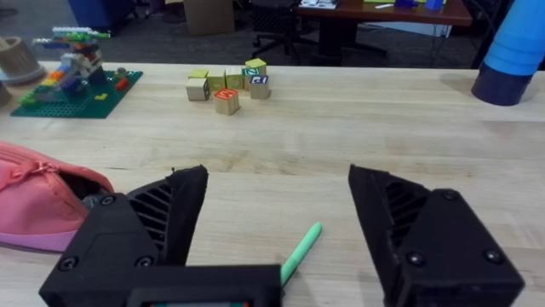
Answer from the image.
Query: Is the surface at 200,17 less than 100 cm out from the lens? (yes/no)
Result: No
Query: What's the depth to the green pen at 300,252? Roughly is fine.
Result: 31 cm, roughly.
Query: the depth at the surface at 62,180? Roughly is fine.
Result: The depth is 29 cm.
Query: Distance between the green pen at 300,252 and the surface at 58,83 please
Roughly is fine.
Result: That's roughly 45 cm.
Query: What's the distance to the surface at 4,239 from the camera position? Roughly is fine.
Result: The surface at 4,239 sits about 31 cm away.
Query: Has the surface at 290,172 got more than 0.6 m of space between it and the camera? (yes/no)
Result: No
